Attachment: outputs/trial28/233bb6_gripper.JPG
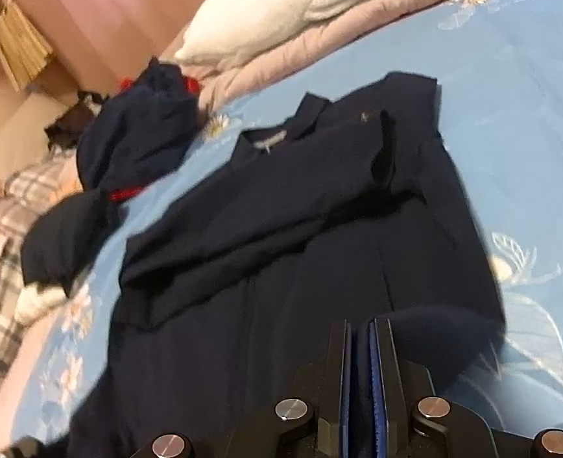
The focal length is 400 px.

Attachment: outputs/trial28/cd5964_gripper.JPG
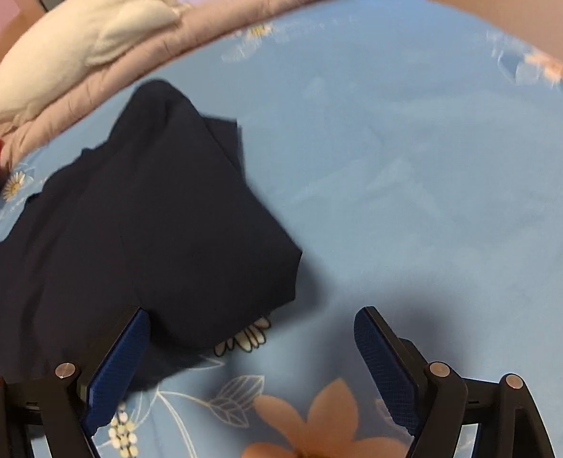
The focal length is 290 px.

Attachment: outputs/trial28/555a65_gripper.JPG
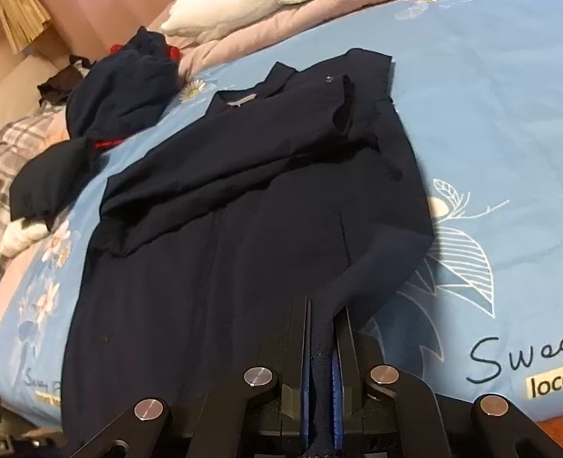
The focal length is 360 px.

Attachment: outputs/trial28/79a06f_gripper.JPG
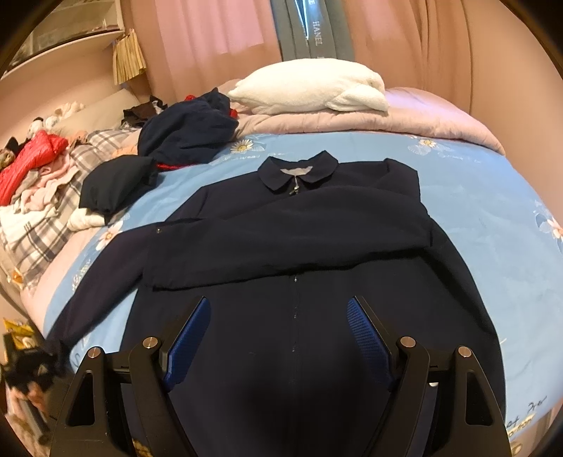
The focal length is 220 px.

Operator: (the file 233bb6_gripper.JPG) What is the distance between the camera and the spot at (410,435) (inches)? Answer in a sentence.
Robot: The distance between the lens and the spot at (410,435) is 2.8 in.
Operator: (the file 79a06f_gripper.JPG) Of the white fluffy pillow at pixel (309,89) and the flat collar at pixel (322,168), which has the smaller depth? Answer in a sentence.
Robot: Between the white fluffy pillow at pixel (309,89) and the flat collar at pixel (322,168), the lens is nearest to the flat collar.
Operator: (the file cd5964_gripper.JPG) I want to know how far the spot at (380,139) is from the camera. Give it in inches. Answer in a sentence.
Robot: The z-distance from the camera to the spot at (380,139) is 8.4 in.
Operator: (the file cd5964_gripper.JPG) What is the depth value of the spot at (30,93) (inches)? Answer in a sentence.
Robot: Along the camera's viewing axis, the spot at (30,93) is 14.9 in out.
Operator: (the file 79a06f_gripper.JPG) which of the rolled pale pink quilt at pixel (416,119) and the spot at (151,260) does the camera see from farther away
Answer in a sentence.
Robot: Of the pair the rolled pale pink quilt at pixel (416,119) and the spot at (151,260), the one farther out is the rolled pale pink quilt at pixel (416,119).
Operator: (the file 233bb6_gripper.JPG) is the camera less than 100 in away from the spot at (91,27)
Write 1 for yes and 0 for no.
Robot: 1
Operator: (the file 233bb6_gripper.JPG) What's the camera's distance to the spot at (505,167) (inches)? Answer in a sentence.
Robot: The distance from the camera to the spot at (505,167) is 11.2 in.
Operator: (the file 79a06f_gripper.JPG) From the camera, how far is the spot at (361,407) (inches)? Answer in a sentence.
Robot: The z-distance from the camera to the spot at (361,407) is 5.6 in.
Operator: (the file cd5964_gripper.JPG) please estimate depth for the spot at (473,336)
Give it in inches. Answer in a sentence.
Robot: In camera coordinates, the spot at (473,336) has a depth of 4.9 in.
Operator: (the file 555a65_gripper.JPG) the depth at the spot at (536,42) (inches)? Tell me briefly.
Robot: The depth of the spot at (536,42) is 12.4 in.
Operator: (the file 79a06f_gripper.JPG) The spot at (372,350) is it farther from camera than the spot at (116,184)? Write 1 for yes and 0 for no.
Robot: 0
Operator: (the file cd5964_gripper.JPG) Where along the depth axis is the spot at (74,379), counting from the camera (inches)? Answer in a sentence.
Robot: The distance from the camera to the spot at (74,379) comes out to 2.3 in.
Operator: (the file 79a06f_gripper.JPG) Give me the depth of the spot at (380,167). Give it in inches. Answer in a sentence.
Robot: Relative to the camera, the spot at (380,167) sits at a depth of 14.8 in.
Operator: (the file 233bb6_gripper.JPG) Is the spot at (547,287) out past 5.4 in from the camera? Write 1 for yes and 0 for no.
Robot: 1
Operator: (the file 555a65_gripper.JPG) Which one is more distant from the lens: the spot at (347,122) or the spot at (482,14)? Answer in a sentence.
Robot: Comparing the spot at (347,122) with the spot at (482,14), the object at greater depth is the spot at (482,14).
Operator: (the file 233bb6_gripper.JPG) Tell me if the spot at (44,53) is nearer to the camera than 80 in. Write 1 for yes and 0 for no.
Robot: 1
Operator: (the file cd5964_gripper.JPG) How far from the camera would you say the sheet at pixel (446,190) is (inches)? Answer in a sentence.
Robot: The distance between the lens and the sheet at pixel (446,190) is 6.9 in.
